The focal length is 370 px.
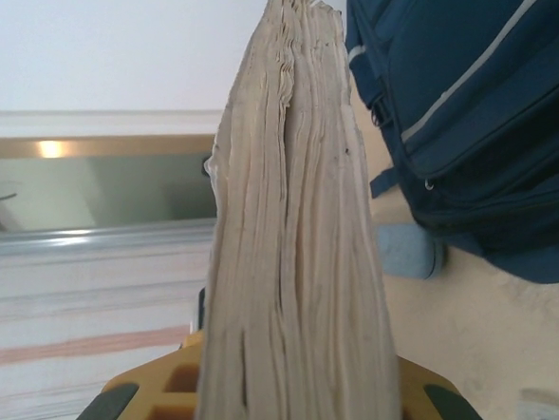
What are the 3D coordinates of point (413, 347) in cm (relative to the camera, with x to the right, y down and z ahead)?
(16.3, 16.7, 45.4)

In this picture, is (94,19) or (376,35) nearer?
(376,35)

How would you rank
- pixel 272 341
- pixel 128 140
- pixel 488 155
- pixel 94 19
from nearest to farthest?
pixel 272 341, pixel 488 155, pixel 94 19, pixel 128 140

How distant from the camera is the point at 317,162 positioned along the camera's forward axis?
7.0 cm

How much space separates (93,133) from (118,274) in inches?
12.16

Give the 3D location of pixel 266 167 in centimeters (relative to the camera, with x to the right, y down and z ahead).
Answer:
(-0.2, -0.8, 6.8)

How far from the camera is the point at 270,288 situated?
60mm

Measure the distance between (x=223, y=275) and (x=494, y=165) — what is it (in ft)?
0.767

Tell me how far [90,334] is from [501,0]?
0.816m

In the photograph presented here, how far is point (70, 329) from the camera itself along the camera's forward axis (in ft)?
2.422

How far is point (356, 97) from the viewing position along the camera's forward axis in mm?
566

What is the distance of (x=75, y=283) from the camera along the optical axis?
785mm

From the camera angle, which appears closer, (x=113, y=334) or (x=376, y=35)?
(x=376, y=35)

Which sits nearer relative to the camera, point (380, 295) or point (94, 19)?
point (380, 295)

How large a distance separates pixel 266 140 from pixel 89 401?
795 mm

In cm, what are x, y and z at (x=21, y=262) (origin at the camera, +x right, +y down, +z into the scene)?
(-54.7, 11.2, 78.6)

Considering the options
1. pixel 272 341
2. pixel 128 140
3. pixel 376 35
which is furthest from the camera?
pixel 128 140

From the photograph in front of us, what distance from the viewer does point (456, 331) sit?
375 mm

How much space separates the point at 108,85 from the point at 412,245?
53.5 centimetres

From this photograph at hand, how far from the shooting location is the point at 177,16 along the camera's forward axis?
0.544 m

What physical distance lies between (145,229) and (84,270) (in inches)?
6.08

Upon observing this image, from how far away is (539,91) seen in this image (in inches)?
7.90

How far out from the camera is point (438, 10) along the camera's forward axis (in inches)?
10.61
